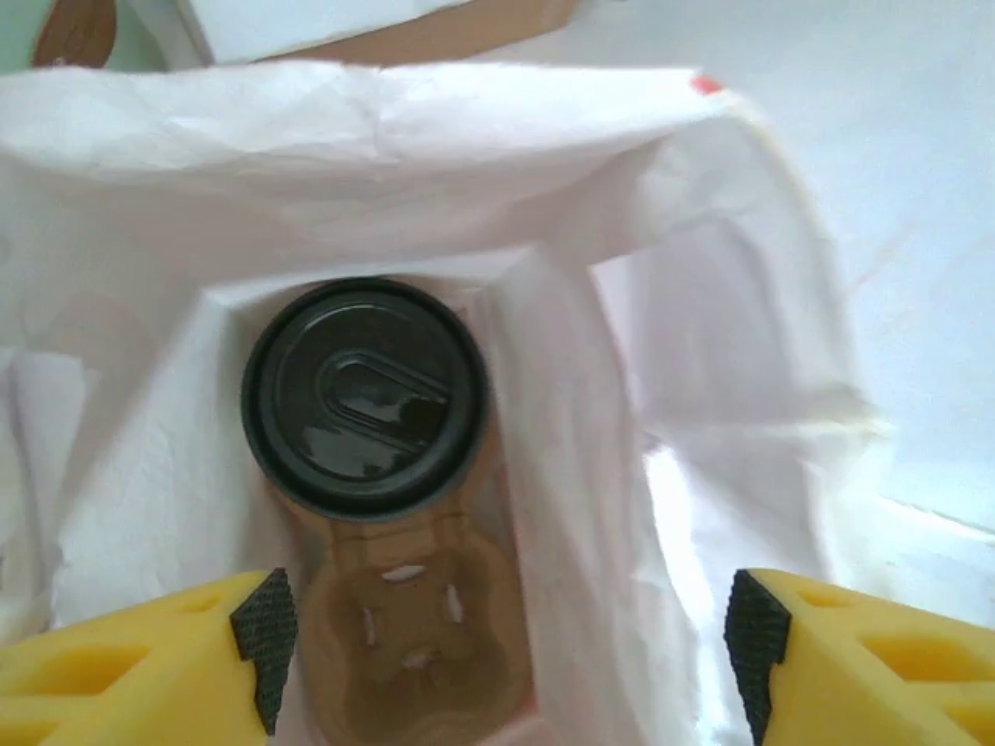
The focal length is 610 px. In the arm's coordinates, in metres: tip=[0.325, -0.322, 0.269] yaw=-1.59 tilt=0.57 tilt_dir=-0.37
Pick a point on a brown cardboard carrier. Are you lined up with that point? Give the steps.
Brown cardboard carrier: pixel (412, 637)
Where the gripper would land: (430, 502)
Gap right in the image ≈ 0.002 m
Gap up in the image ≈ -0.082 m
Image right, in the arm's axes = (cos(yaw), sin(yaw)) = (cos(-1.59), sin(-1.59)) = (-0.019, -1.000)
Image up, in the arm's axes = (-sin(yaw), cos(yaw)) = (1.000, -0.019)
Move = gap right × image right + gap up × image up = 0.002 × (-0.019, -1.000) + (-0.082) × (1.000, -0.019) = (-0.082, 0.000) m
New position = tip + move = (0.325, -0.322) + (-0.082, 0.000) = (0.243, -0.322) m
Length of the move = √((-0.082)² + 0.000²) = 0.082 m
Lined up (within 0.02 m)? 0.082 ≥ 0.02, so no
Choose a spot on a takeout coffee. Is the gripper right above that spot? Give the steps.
Takeout coffee: pixel (366, 395)
Where the gripper would land: (430, 502)
Gap right in the image ≈ -0.022 m
Gap up in the image ≈ 0.039 m
Image right, in the arm's axes = (cos(yaw), sin(yaw)) = (cos(-1.59), sin(-1.59)) = (-0.019, -1.000)
Image up, in the arm's axes = (-sin(yaw), cos(yaw)) = (1.000, -0.019)
Move = gap right × image right + gap up × image up = -0.022 × (-0.019, -1.000) + 0.039 × (1.000, -0.019) = (0.039, 0.021) m
New position = tip + move = (0.325, -0.322) + (0.039, 0.021) = (0.364, -0.301) m
Length of the move = √(0.039² + 0.021²) = 0.044 m
Lined up (within 0.02 m)? 0.044 ≥ 0.02, so no
